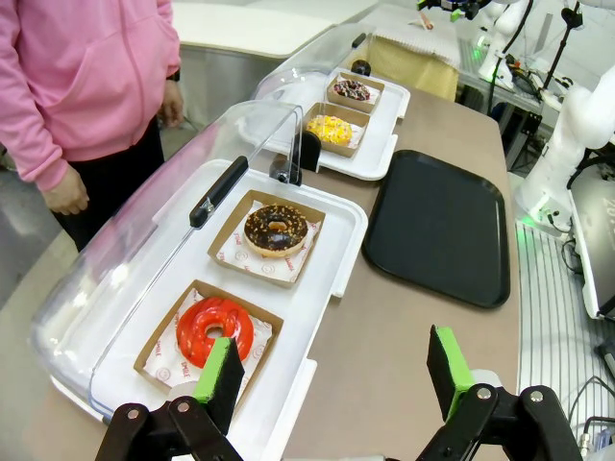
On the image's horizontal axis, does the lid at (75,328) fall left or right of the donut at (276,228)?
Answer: left
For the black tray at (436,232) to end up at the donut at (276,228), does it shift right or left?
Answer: left
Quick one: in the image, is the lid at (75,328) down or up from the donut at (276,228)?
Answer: down
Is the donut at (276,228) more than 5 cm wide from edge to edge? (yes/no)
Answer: Yes.
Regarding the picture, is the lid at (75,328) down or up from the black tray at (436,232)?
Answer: down
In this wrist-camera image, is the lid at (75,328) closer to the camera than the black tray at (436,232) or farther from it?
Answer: closer
